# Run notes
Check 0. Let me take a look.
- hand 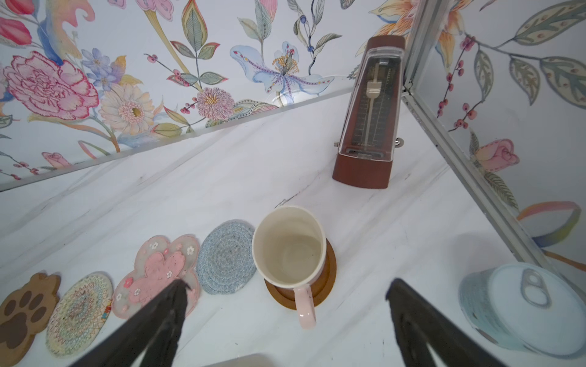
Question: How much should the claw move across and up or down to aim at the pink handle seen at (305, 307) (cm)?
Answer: right by 2.1 cm, then down by 11.2 cm

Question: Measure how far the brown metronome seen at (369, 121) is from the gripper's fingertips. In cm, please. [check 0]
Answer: 23.9 cm

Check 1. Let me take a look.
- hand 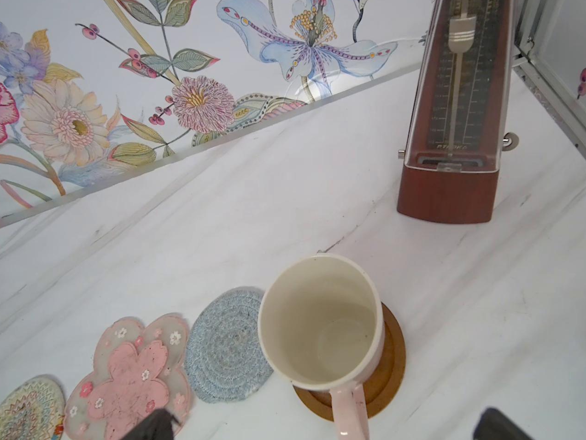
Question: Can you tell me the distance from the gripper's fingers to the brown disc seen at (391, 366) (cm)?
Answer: 18.8 cm

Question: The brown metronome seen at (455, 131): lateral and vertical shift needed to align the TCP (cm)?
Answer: right by 11.3 cm, then up by 5.5 cm

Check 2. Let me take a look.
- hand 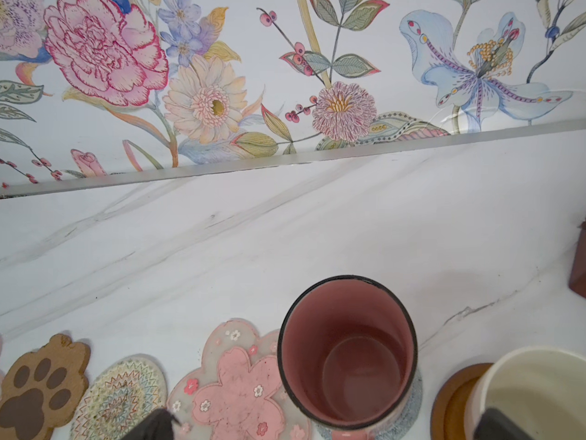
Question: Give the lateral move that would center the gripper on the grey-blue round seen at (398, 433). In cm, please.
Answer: right by 6.8 cm

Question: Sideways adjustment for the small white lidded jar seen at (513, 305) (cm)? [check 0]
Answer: right by 22.5 cm

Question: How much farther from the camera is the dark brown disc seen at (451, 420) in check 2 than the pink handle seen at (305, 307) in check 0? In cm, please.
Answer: 5.6 cm

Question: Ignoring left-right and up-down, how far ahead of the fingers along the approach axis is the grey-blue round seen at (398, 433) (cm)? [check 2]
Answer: 10.7 cm

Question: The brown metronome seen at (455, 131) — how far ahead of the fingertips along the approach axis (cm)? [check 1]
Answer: 20.2 cm

